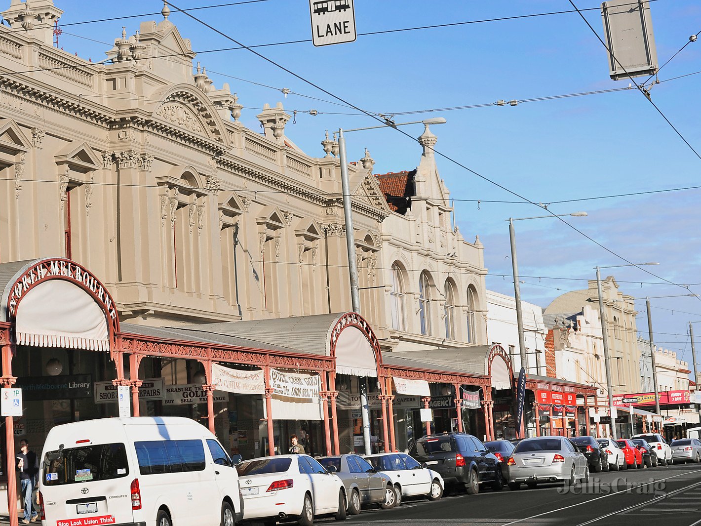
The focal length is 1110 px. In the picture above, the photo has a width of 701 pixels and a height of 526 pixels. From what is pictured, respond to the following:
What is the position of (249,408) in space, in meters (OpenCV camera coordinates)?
(-3.26, 4.69, 35.78)

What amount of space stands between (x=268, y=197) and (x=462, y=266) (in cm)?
1948

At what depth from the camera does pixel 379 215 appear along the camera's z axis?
48.1m

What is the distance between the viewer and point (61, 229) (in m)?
29.6

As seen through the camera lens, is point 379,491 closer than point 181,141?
Yes

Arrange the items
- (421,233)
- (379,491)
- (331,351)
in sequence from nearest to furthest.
(379,491) < (331,351) < (421,233)

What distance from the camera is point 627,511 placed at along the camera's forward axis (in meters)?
19.2

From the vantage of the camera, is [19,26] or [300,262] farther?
[300,262]

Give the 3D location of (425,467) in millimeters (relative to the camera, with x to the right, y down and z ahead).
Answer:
(1909, 5217, 28345)

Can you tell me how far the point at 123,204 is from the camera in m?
31.6

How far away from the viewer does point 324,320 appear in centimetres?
3083

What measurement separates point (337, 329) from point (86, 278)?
10.9 metres

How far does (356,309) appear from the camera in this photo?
30593 millimetres

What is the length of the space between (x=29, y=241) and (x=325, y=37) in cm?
1462

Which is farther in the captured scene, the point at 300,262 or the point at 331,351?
the point at 300,262

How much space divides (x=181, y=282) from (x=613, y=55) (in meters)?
18.6

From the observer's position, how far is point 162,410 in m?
31.3

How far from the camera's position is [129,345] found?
22.5 metres

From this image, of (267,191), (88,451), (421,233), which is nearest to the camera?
(88,451)

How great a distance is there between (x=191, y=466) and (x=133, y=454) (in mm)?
1608

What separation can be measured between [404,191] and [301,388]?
2889 centimetres

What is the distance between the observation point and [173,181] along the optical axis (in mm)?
32887

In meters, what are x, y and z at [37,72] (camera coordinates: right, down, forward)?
(-8.11, -4.93, 28.82)
